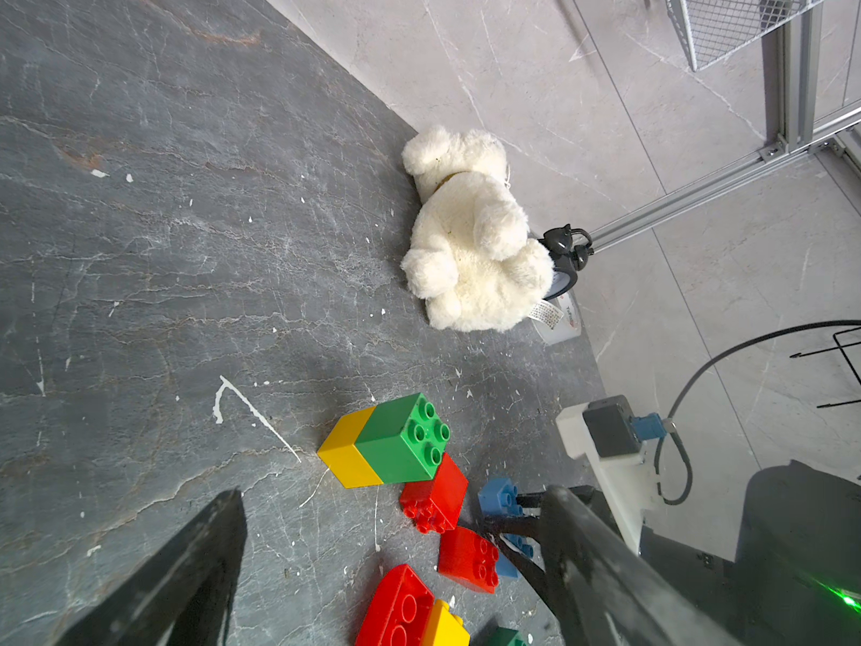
Q1. Compared with the white plush toy, is the green brick located at 402,440 the object that calls for a narrower grip from the robot hand?
A1. yes

Q2. If a short strip of tape had to go all the way around its width, which is it less likely to reach around, the green brick located at 402,440 or the white plush toy?
A2. the white plush toy

Q3. If a background remover erased everything farther away than the nearer of the green brick located at 402,440 and the white plush toy, would the green brick located at 402,440 be erased?
A3. no

Q4. A gripper starting at the camera moves straight at a fixed speed. Which of the white plush toy or the green brick located at 402,440 takes more time to reach?
A4. the white plush toy

